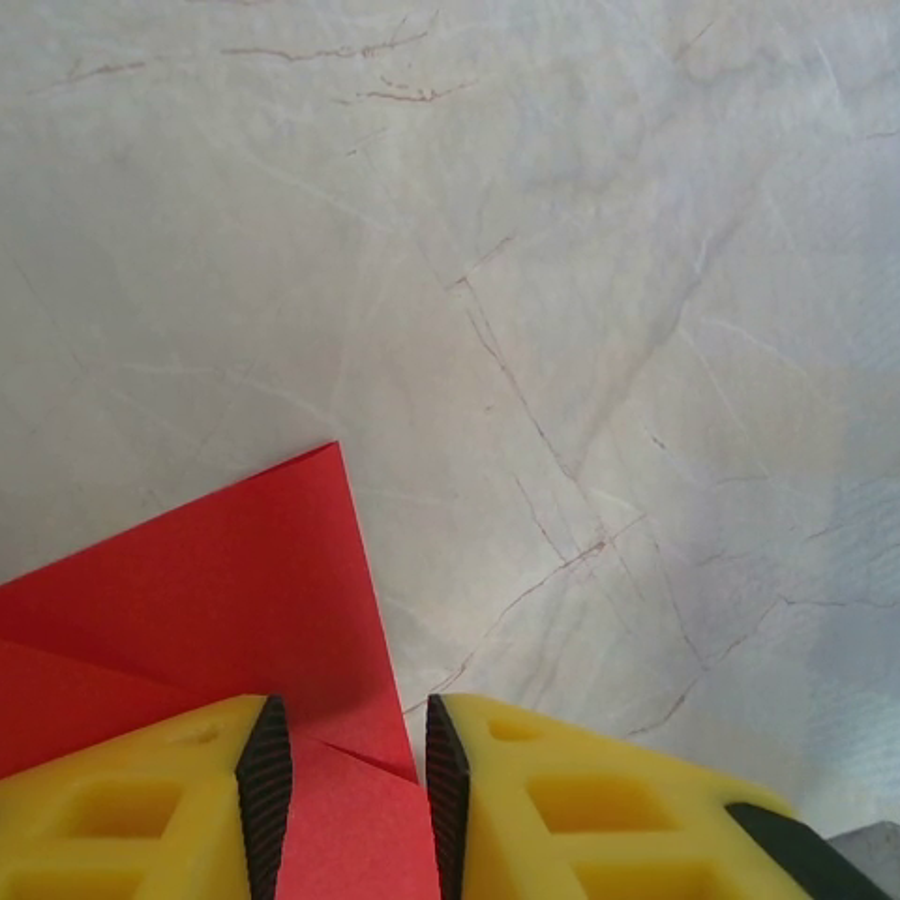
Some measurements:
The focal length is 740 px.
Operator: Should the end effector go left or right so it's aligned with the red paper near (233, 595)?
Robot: Left.
